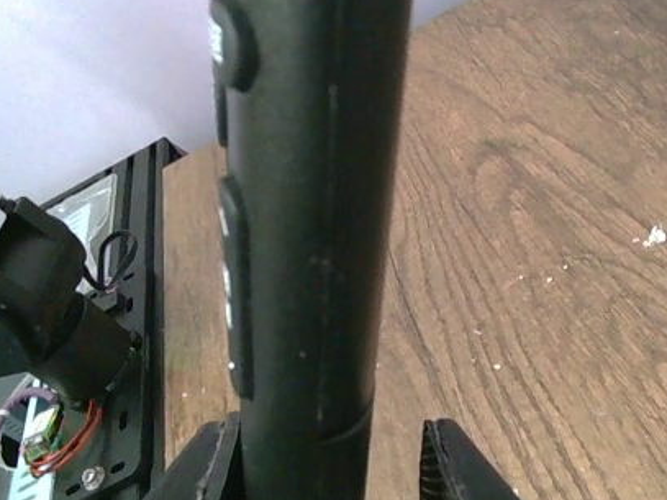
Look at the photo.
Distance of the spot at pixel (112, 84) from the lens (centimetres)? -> 66.5 cm or so.
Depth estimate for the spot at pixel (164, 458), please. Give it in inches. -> That's 16.5 in.
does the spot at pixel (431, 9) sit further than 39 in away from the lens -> no
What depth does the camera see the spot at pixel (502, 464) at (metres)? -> Its depth is about 0.316 m.
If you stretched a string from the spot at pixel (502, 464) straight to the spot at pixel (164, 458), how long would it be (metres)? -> Roughly 0.220 m.
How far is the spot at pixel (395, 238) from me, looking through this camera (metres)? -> 0.448 m or so.
